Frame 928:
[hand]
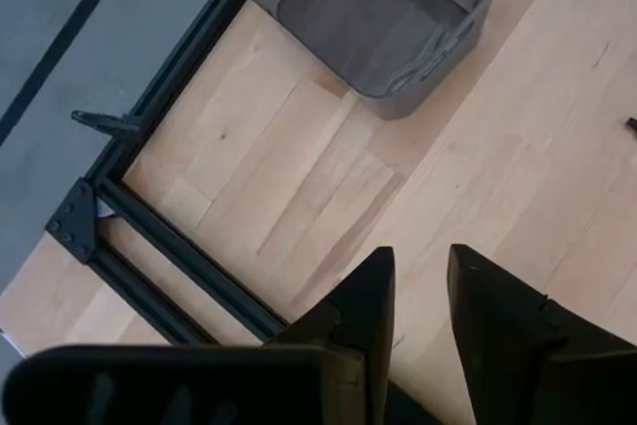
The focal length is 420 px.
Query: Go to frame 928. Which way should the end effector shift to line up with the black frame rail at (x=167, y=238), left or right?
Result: left
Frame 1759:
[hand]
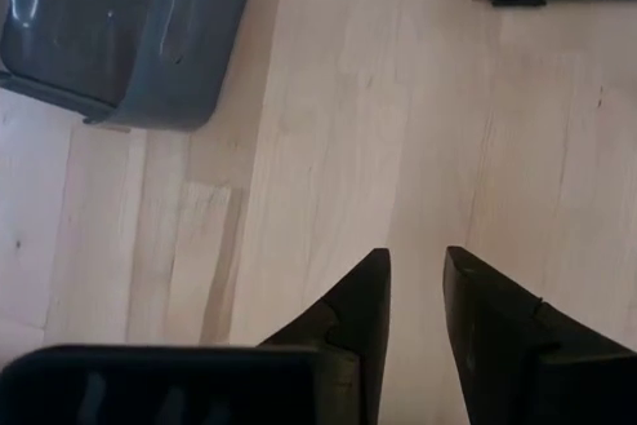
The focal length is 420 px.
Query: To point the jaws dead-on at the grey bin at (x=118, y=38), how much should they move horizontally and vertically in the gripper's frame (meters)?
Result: left 0.188 m; up 0.061 m
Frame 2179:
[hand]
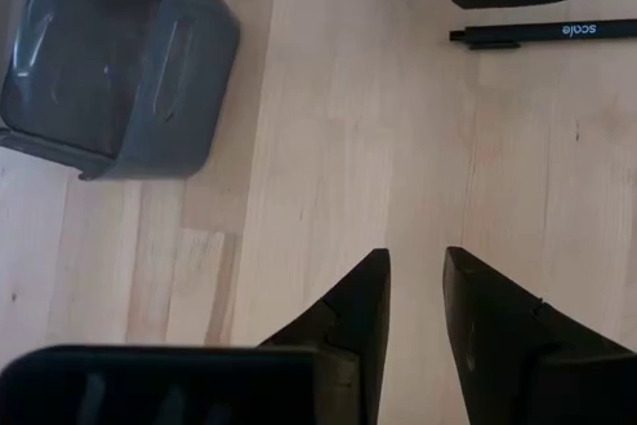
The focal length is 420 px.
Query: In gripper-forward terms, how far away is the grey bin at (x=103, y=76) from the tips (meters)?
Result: 0.210 m
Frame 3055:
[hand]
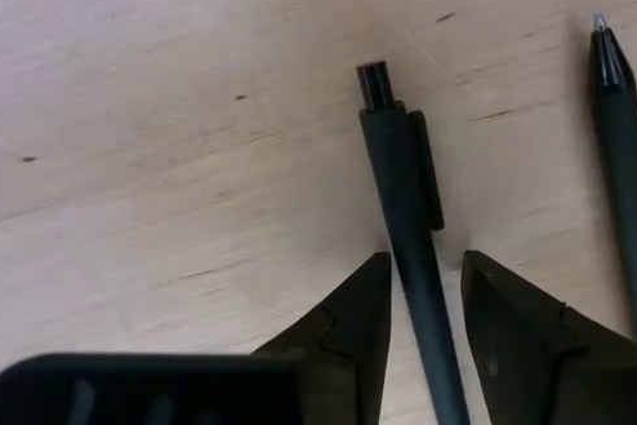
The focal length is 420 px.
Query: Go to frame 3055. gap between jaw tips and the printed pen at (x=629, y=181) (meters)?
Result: 0.057 m
